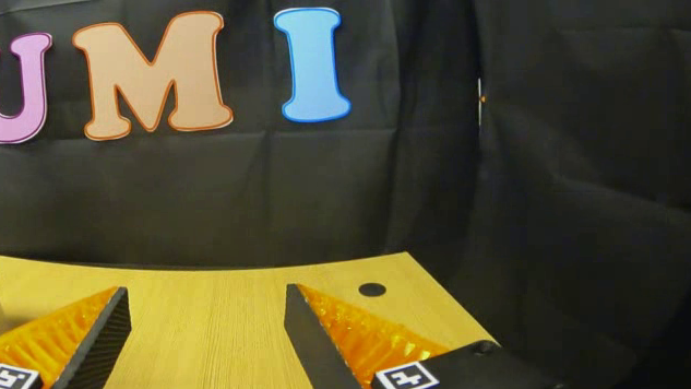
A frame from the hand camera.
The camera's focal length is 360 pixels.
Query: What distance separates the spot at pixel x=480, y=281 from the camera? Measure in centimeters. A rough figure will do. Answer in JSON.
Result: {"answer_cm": 96}
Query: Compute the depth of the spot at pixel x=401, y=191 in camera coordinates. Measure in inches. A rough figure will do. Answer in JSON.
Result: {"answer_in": 34}
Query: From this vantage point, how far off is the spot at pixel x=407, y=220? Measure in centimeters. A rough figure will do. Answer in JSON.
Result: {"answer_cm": 89}
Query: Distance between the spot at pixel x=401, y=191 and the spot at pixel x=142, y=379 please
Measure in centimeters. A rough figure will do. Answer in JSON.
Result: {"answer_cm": 69}
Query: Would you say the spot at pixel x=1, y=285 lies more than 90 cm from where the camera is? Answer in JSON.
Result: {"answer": false}
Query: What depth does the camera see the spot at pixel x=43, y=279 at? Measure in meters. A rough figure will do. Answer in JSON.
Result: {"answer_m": 0.53}
